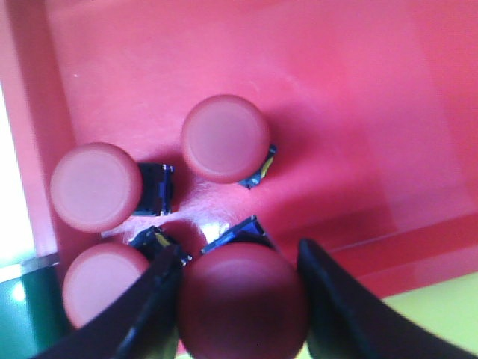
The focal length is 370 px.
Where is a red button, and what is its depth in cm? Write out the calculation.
Position in the image: (243, 300)
Edge pixels: (178, 301), (305, 301)
Apparent span = 305 - 178 = 127 px
Real span ≈ 3.3 cm
Depth = focal length * real span / apparent span = 370 * 3.3 / 127 = 9.6 cm
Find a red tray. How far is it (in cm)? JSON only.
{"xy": [358, 96], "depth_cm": 23.2}
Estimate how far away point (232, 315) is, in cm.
9.3
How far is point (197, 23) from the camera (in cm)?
24.1
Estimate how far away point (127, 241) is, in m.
0.23
